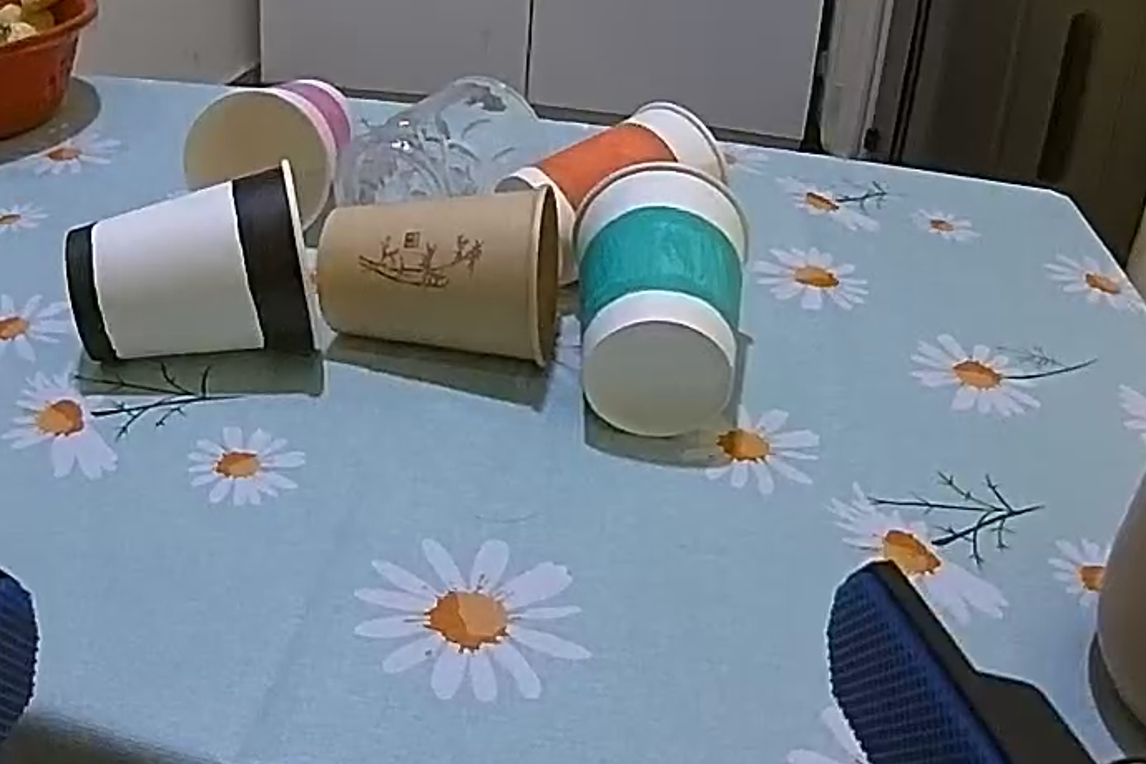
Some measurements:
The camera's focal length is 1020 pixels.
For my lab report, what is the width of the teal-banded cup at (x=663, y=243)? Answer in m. Approximately 0.058m.
